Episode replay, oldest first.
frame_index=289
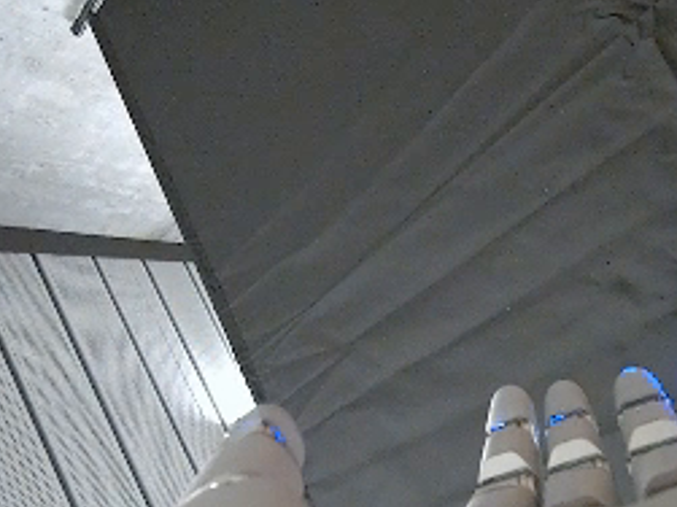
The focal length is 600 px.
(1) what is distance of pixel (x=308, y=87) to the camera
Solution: Looks like 101.6cm.
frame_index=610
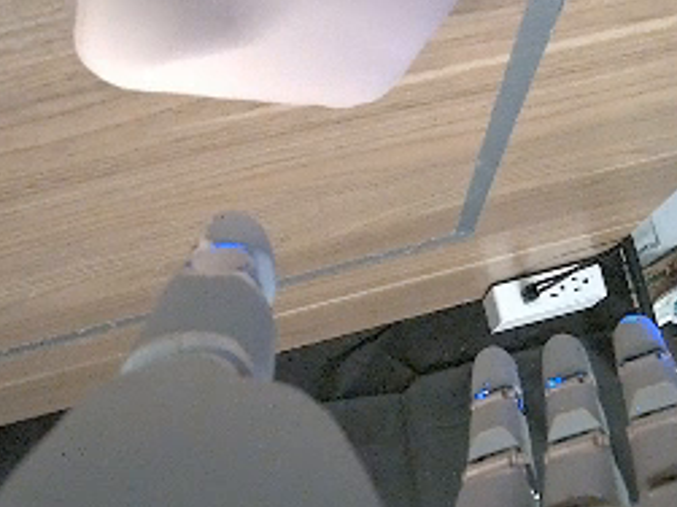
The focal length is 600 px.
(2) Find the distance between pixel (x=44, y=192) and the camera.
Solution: Around 32.0cm.
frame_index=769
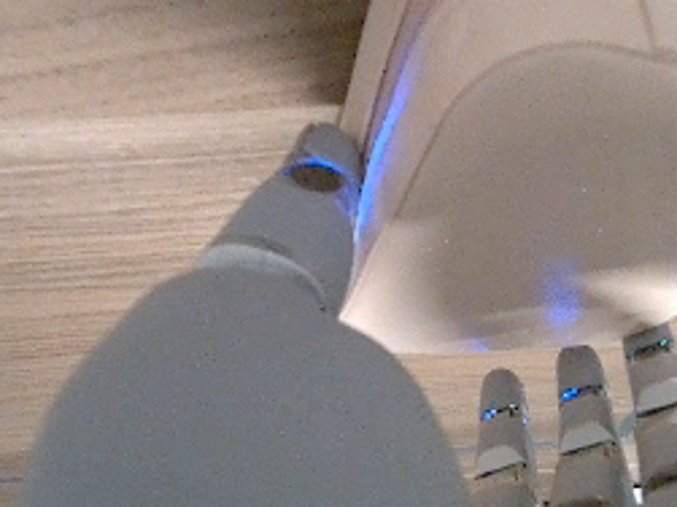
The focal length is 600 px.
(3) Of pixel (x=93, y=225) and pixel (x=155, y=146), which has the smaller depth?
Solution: Pixel (x=155, y=146) is closer.
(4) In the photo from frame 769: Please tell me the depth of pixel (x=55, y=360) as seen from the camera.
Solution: Around 30.5cm.
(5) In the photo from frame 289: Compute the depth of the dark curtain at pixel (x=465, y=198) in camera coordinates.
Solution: Somewhere near 85.2cm.
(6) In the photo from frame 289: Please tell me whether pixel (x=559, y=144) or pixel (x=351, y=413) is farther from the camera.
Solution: Pixel (x=351, y=413) is the more distant one.
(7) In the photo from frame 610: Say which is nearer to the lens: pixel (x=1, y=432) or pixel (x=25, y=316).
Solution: Pixel (x=25, y=316) is nearer.
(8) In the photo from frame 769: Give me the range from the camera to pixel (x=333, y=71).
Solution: It's roughly 15.9cm from the lens.
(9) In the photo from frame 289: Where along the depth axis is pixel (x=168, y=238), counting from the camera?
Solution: Estimated at 228.1cm.
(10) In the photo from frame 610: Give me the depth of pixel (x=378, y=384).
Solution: About 83.4cm.
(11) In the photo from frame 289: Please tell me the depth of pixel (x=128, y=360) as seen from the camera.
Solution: It's 182.7cm away.
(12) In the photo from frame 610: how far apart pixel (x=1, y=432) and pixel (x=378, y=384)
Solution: Best guess: 52.8cm.
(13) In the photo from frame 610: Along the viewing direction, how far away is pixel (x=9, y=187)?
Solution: I'd say 31.1cm.
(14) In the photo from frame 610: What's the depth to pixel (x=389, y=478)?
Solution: Its depth is about 80.3cm.
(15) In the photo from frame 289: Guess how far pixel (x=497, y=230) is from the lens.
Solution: I'd say 82.2cm.
